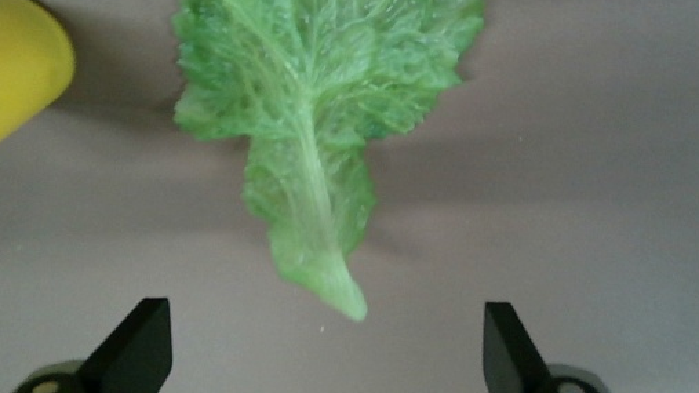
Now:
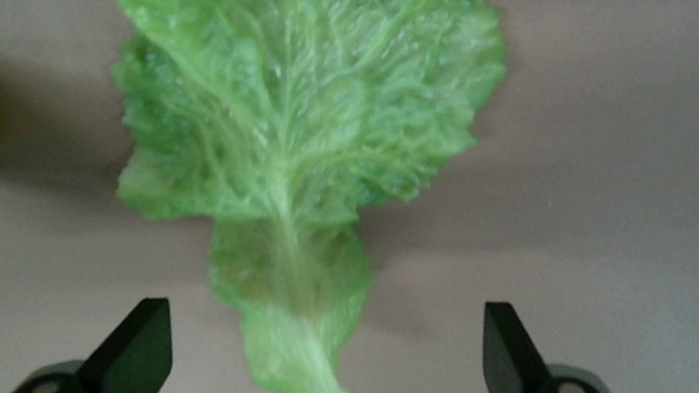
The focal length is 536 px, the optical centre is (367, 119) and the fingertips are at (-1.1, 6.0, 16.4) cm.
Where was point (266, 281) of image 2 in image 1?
[292, 192]
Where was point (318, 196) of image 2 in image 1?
[334, 124]
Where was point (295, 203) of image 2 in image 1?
[317, 127]
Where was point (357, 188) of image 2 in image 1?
[365, 122]
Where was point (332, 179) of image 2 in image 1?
[345, 113]
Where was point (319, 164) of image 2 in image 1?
[335, 99]
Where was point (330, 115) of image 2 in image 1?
[347, 53]
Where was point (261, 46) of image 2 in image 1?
out of view
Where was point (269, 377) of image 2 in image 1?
[293, 269]
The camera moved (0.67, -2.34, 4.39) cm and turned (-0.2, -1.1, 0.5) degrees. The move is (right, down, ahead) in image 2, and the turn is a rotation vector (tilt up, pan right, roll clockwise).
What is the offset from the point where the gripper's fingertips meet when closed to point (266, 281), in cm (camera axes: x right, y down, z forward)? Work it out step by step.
In image 1: (292, 192)
Lens distortion: small
With the camera's turn undone = (292, 192) rotated by (0.2, 1.1, -0.5) degrees = (303, 191)
Disparity in y = 191 - 281 = -90 px
Pixels from centre = 191 - 119 = 72 px
Depth = (focal length * move down - pixels from centre * move ahead) / disparity = (536 * (-2.34) - 72 * 4.39) / (-90) = (-1254.24 - 316.08) / (-90) = -1570.32 / (-90) = 17.4 cm
Right of the camera = (x - centre x) * depth / focal length = (266 - 367) * 17.4 / 536 = -3.3 cm
Down from the camera = (y - centre y) * depth / focal length = (281 - 119) * 17.4 / 536 = 5.3 cm
From the fingertips = (right, down, depth) - fingertips = (-3.3, 5.3, 17.4) - (-1.1, 6.0, 16.4) = (-2.2, -0.7, 1.0) cm
Between the fingers? maybe
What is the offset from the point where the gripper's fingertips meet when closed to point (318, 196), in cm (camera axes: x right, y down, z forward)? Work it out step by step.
In image 1: (334, 124)
Lens distortion: small
With the camera's turn undone = (334, 124) rotated by (0.2, 1.1, -0.5) degrees = (344, 122)
Disparity in y = 122 - 196 = -74 px
Pixels from centre = 122 - 119 = 3 px
Depth = (focal length * move down - pixels from centre * move ahead) / disparity = (536 * (-2.34) - 3 * 4.39) / (-74) = (-1254.24 - 13.17) / (-74) = -1267.41 / (-74) = 17.1 cm
Right of the camera = (x - centre x) * depth / focal length = (318 - 367) * 17.1 / 536 = -1.6 cm
Down from the camera = (y - centre y) * depth / focal length = (196 - 119) * 17.1 / 536 = 2.5 cm
From the fingertips = (right, down, depth) - fingertips = (-1.6, 2.5, 17.1) - (-1.1, 6.0, 16.4) = (-0.5, -3.5, 0.7) cm
Between the fingers? no
